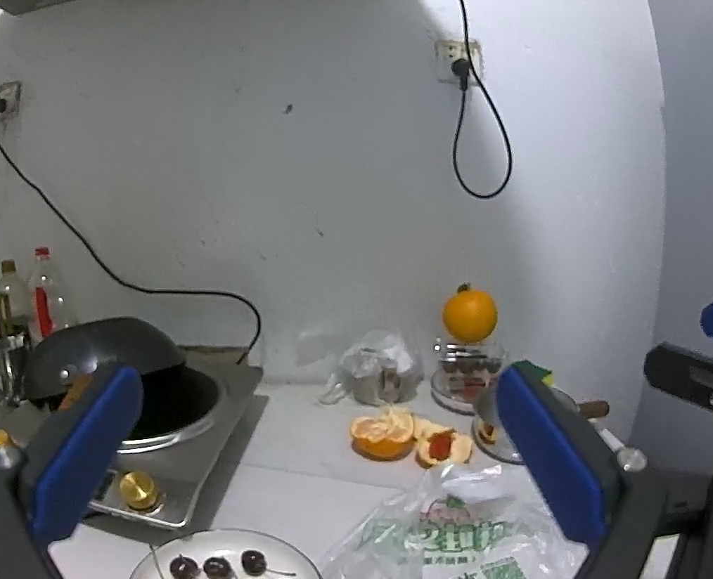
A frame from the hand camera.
Operator: The surface at (42, 98) to the surface at (320, 28), how far (centimetres)? Return JSON.
Robot: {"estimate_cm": 62.9}
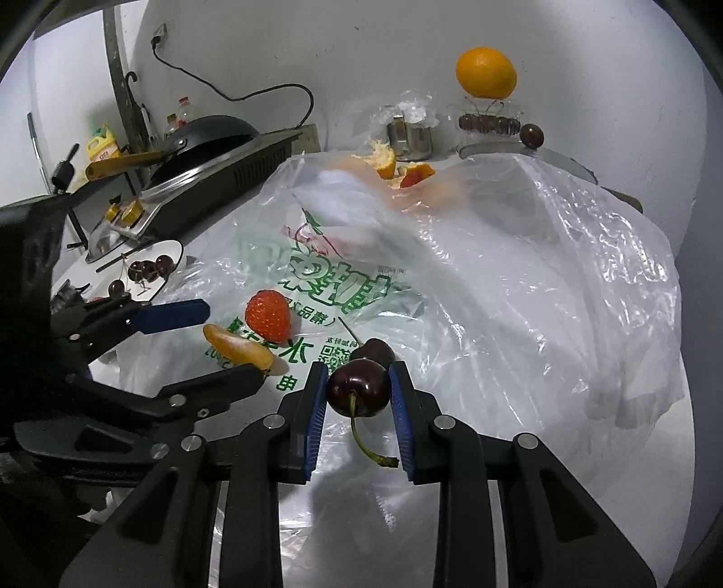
Operator: The surface at (408, 257) to the surface at (223, 154), how far (centimetres)? Return JSON.
Robot: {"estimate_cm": 39.5}
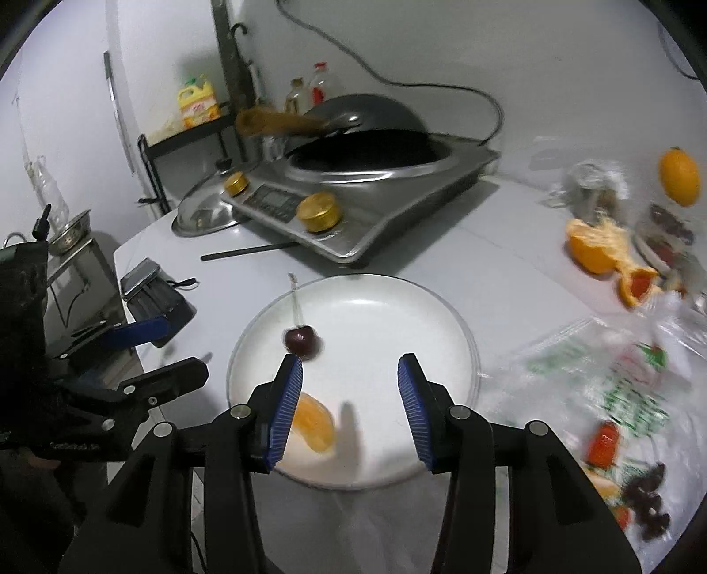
Operator: The surface at (525, 214) to the surface at (518, 260), how far (centimetres)? Return JSON.
Robot: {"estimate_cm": 14.7}
